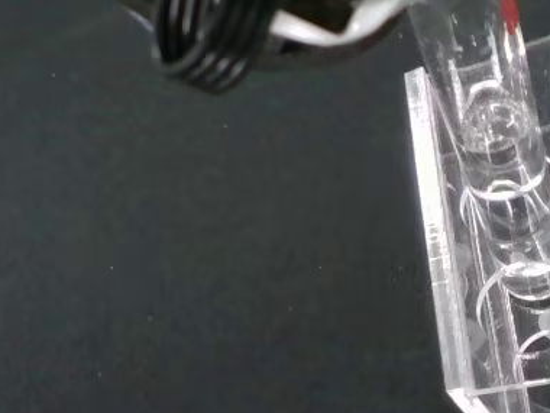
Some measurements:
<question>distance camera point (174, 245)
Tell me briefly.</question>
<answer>Maybe 32.2 cm.</answer>
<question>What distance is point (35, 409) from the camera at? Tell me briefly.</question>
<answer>31.5 cm, roughly.</answer>
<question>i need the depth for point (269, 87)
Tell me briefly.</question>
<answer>Its depth is about 33.7 cm.</answer>
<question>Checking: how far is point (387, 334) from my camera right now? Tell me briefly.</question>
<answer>Close to 26.9 cm.</answer>
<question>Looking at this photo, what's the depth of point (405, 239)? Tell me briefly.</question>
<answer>Around 28.1 cm.</answer>
